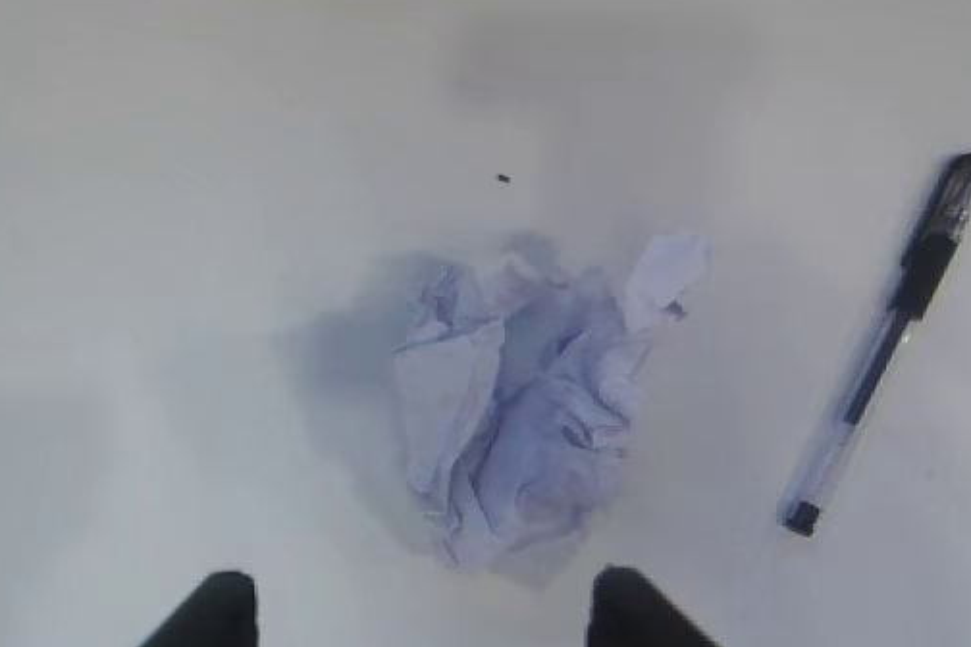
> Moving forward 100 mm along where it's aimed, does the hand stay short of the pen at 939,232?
Yes
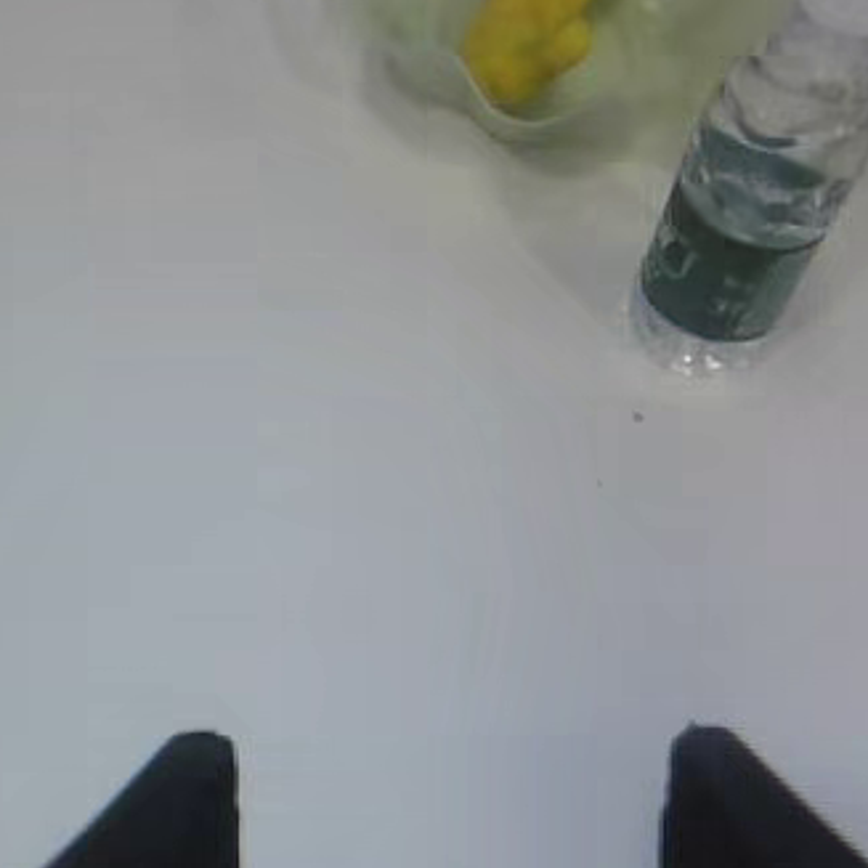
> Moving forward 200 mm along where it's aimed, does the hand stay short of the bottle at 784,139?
Yes
